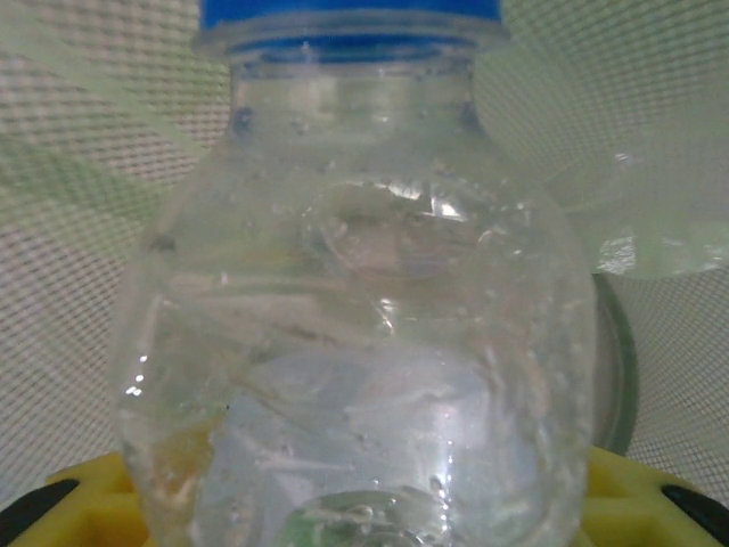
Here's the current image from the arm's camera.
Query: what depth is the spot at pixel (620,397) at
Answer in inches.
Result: About 9.9 inches.
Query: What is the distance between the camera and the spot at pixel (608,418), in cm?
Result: About 25.3 centimeters.
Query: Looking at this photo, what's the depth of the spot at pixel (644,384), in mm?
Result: About 244 millimeters.
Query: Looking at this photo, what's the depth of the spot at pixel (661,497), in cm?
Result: About 6.0 centimeters.
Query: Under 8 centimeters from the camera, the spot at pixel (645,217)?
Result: No.
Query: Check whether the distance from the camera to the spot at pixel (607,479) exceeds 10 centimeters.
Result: No.
